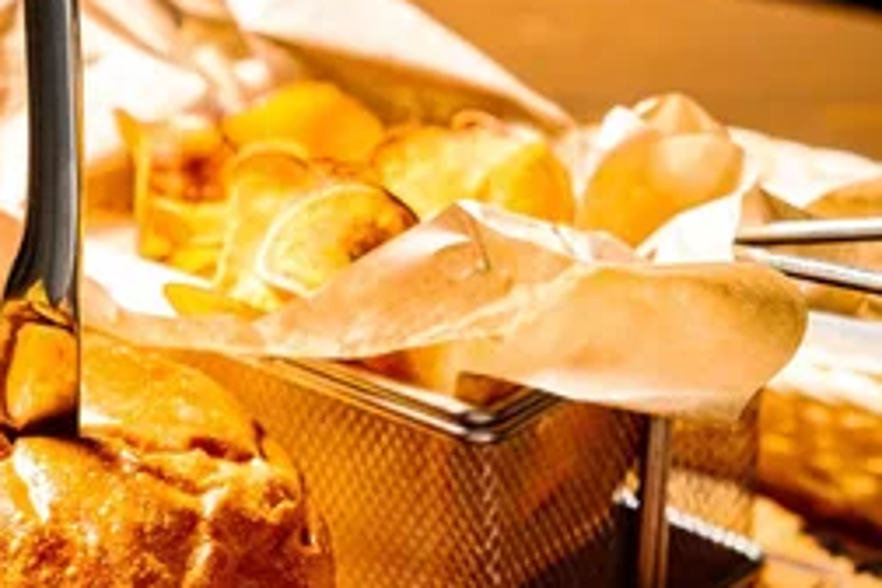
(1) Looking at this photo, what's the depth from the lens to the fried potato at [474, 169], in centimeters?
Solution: 83.1
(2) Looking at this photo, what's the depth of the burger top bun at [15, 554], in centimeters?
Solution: 70.6
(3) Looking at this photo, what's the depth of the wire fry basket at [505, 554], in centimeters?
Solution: 80.8
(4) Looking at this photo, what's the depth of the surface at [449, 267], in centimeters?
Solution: 76.4
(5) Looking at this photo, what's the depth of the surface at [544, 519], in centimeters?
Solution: 81.5
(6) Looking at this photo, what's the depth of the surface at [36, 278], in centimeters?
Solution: 72.5
